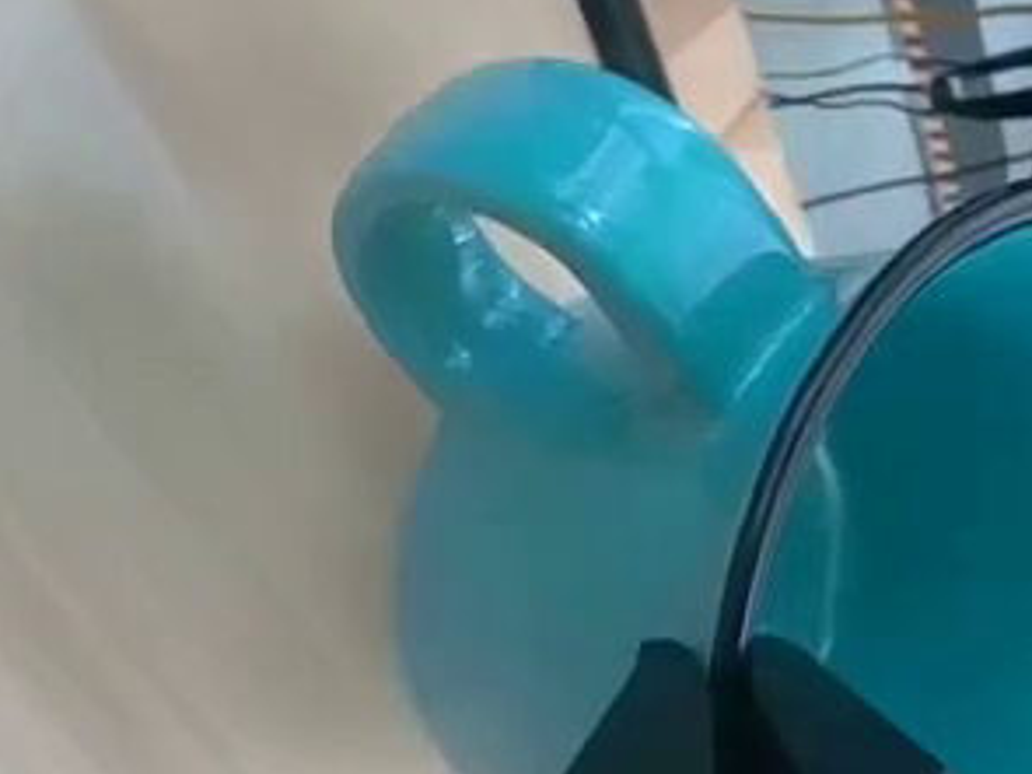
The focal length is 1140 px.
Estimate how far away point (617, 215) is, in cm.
11.7
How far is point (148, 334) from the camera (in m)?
0.17
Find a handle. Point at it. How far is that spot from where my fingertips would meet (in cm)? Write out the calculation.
Where the fingertips would meet: at (698, 680), depth ≈ 10.9 cm
Handle: at (540, 148), depth ≈ 11.8 cm
Ahead = object depth − fingertip depth = 11.8 − 10.9 = 0.9 cm
Right of the fingertips ≈ -1.6 cm
Down from the fingertips ≈ -5.4 cm
Straight-line distance = √(ahead² + right² + down²) = √(0.9² + (-1.6)² + (-5.4)²) = 5.7 cm
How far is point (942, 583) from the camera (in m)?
0.17
